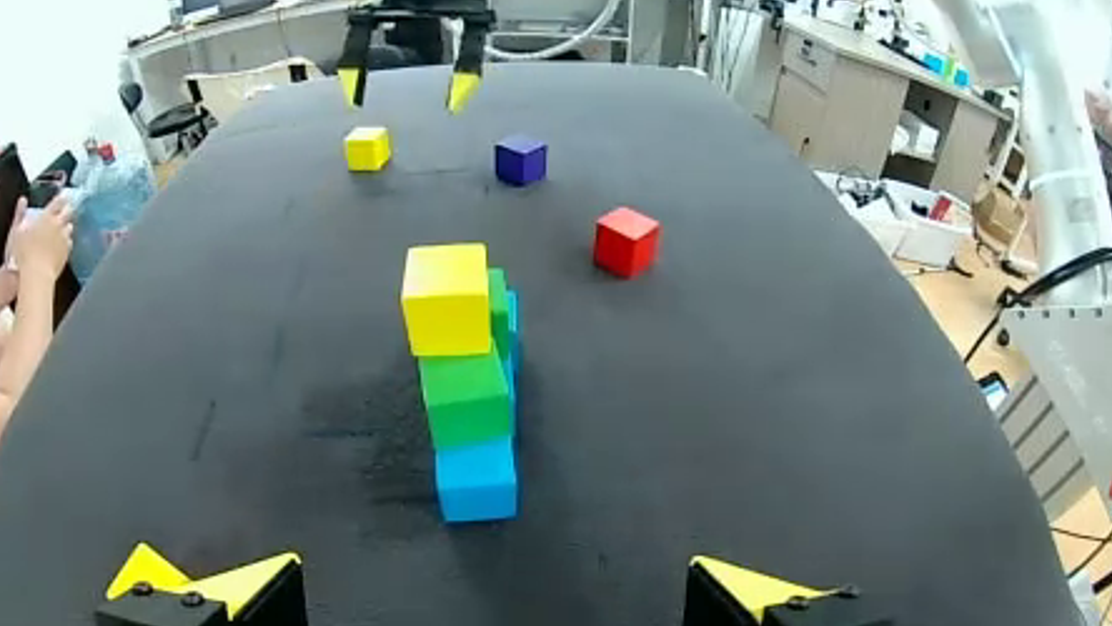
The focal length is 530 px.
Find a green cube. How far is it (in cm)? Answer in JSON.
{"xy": [464, 386], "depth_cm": 19.4}
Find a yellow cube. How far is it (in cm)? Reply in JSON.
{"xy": [449, 274], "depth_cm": 18.9}
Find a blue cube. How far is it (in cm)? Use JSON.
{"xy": [477, 474], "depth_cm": 20.2}
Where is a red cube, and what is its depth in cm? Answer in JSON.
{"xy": [627, 236], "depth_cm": 30.7}
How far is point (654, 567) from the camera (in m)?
0.20
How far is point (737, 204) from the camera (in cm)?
39.7
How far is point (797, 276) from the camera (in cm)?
33.1
